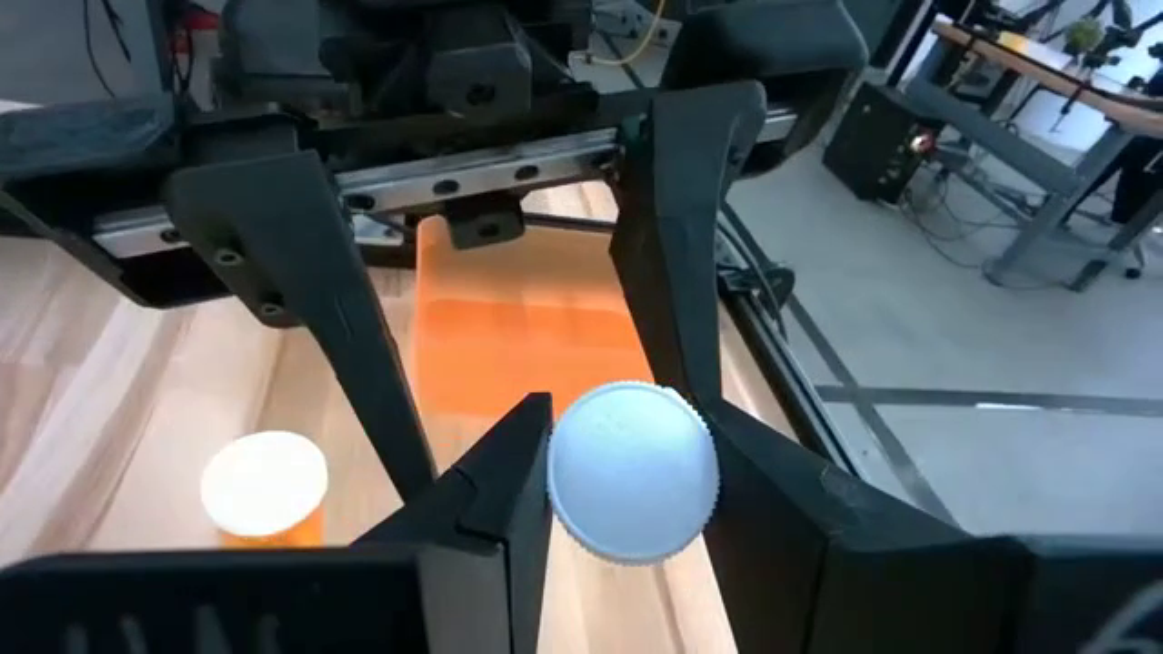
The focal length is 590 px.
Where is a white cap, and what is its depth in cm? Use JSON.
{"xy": [631, 447], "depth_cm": 8.2}
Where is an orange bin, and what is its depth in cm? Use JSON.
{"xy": [522, 315], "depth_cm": 36.8}
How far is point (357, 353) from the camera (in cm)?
10.8
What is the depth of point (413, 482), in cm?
10.6
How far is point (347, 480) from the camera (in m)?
0.309
